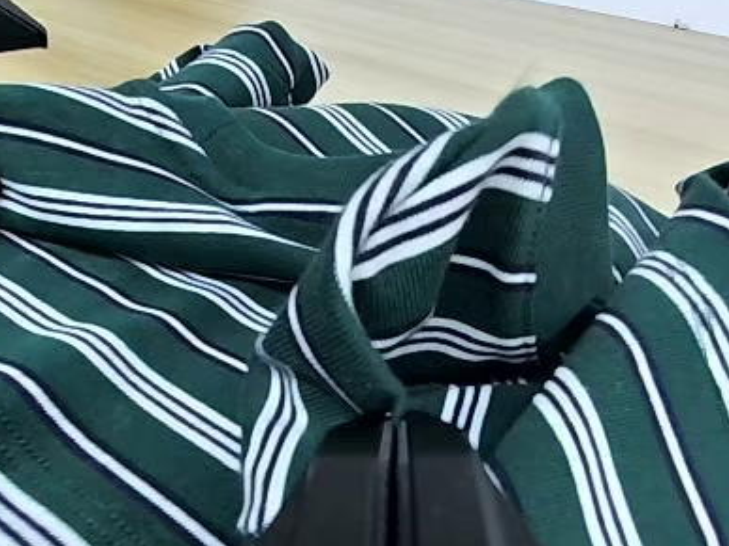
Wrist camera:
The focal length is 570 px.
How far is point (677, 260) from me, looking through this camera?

11.7 cm

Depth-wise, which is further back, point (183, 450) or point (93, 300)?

point (93, 300)

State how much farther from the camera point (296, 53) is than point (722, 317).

15.0 cm

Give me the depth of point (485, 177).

10.7 cm

